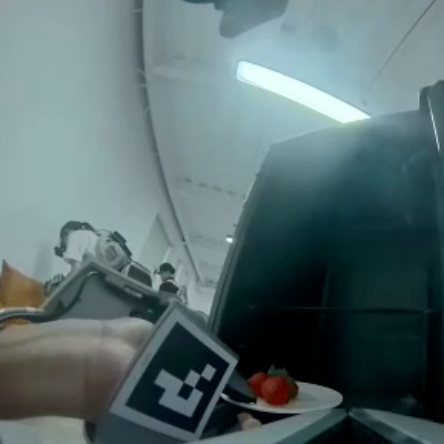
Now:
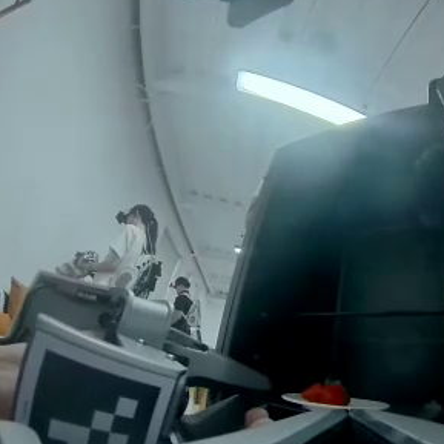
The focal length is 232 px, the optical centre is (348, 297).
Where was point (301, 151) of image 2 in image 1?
[295, 149]
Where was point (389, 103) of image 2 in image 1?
[388, 103]
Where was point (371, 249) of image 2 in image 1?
[358, 247]
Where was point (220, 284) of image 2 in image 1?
[210, 273]
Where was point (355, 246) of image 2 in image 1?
[344, 243]
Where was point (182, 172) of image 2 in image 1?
[177, 159]
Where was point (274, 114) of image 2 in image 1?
[273, 105]
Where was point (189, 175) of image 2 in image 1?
[185, 163]
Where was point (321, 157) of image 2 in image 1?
[314, 156]
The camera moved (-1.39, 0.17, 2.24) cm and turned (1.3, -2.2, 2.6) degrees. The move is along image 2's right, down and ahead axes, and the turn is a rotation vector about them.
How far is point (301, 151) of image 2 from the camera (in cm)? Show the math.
In image 1: (295, 149)
Lens distortion: too large to triangulate
Estimated depth ≈ 42.9 cm
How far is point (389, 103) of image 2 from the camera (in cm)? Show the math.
In image 1: (388, 103)
Lens distortion: too large to triangulate
Estimated depth ≈ 174.4 cm
